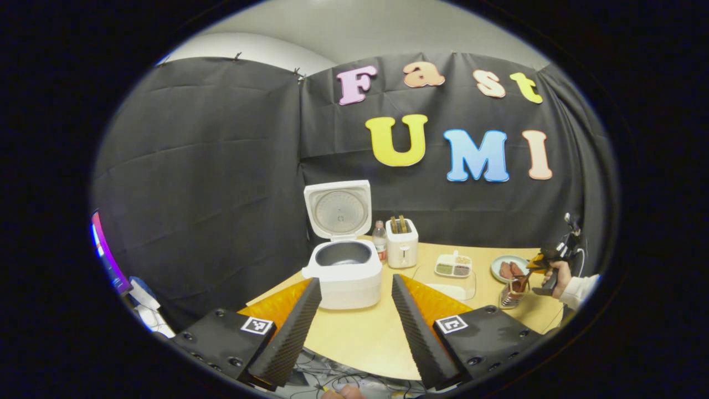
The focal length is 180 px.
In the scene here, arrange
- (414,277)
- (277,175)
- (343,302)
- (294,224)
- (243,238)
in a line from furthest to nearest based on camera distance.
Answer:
(294,224) → (277,175) → (243,238) → (414,277) → (343,302)

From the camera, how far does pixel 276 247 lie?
1039 mm

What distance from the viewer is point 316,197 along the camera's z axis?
669mm

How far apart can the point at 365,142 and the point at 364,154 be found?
8.9 cm

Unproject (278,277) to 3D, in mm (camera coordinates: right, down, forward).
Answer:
(-524, 593, 1025)

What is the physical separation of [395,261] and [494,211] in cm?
65.7

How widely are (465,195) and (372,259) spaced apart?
666 millimetres

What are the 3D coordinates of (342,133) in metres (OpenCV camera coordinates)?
(-0.088, -0.504, 1.087)

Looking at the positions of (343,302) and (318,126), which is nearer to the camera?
(343,302)

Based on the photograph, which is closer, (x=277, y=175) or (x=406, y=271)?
(x=406, y=271)

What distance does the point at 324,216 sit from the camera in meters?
0.71

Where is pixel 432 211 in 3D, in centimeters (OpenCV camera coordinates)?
(45.0, 6.8, 95.4)

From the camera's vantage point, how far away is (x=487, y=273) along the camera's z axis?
1.767 feet

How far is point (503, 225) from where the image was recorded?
0.76m

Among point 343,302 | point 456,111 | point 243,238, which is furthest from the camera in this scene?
point 243,238

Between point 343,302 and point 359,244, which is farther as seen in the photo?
point 359,244

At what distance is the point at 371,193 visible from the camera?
3.576ft

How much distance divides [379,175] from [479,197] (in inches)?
24.30

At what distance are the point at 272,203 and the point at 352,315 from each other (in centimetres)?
86.7

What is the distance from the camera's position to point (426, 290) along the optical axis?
108 millimetres

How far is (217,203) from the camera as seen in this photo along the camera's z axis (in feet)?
2.37

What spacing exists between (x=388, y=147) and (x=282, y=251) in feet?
3.32

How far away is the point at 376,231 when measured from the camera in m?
0.76
